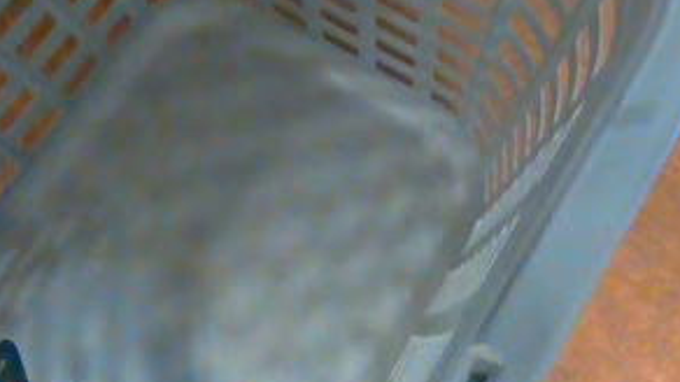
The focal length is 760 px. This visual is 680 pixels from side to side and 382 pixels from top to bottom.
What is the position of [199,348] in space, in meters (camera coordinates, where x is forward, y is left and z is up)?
(0.421, 0.073, -0.082)

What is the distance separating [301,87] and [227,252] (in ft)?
0.34

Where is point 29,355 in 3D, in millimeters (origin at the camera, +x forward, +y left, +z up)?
(430, 164, -86)

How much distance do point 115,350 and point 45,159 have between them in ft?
0.38

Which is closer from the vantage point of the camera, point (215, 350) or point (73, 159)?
point (215, 350)

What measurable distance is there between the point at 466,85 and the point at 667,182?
0.15 metres

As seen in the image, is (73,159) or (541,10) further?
(73,159)

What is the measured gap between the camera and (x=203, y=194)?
0.44 m

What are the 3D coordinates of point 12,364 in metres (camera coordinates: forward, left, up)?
(0.100, 0.040, -0.021)

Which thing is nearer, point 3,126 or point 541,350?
point 541,350

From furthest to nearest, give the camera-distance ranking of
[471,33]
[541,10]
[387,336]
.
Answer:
[387,336]
[471,33]
[541,10]

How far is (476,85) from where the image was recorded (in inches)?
14.66

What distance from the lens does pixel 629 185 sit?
0.522 ft

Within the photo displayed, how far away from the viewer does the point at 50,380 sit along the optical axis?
426mm

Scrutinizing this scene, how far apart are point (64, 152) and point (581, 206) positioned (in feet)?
1.19

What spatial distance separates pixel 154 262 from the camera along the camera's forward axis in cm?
43.5

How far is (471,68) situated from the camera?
0.36 m

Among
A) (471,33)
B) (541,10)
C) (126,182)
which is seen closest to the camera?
(541,10)

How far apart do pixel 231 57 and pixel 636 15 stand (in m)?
0.32

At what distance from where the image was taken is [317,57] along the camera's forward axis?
0.45 metres

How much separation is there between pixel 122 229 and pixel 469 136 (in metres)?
0.20

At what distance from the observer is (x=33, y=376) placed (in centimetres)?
42.7

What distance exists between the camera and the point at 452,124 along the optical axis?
1.397 feet
